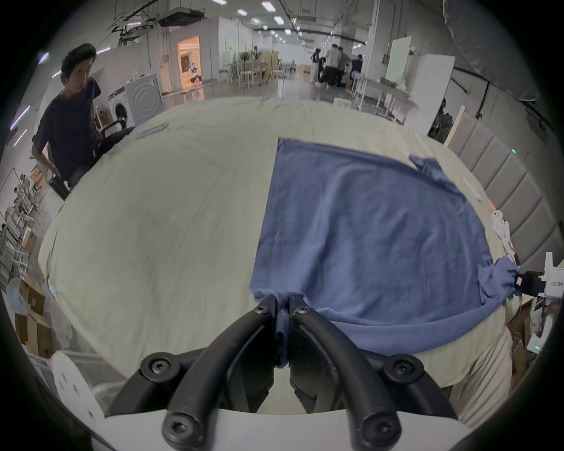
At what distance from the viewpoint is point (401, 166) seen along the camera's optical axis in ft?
1.213

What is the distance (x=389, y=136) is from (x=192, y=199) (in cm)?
73.7

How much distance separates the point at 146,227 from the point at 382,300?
0.381 m

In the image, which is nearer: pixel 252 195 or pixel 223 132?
pixel 252 195

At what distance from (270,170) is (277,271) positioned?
20.3cm

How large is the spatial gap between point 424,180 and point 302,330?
21.03 inches

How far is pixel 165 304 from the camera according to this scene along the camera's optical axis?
0.165 meters

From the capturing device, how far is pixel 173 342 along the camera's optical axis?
0.139 m

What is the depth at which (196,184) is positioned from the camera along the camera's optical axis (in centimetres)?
28.9

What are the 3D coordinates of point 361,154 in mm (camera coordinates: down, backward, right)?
(-189, -384, 210)

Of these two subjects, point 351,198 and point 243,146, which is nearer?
point 351,198

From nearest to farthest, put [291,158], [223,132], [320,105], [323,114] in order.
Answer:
[291,158] < [223,132] < [323,114] < [320,105]

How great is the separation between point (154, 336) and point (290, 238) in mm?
230

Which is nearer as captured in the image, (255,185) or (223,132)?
(255,185)

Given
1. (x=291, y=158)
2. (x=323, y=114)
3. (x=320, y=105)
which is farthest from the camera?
(x=320, y=105)

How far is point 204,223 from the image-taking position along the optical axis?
23.9 cm

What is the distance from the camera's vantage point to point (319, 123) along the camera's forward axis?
50.7cm

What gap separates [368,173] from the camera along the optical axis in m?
0.339

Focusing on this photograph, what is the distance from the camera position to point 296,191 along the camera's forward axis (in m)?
0.285

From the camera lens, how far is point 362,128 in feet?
1.751

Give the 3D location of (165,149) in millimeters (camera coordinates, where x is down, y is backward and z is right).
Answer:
(-223, -378, -340)

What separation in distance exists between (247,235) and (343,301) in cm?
15.5

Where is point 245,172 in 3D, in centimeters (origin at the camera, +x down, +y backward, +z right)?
(-10.5, -31.1, -7.1)
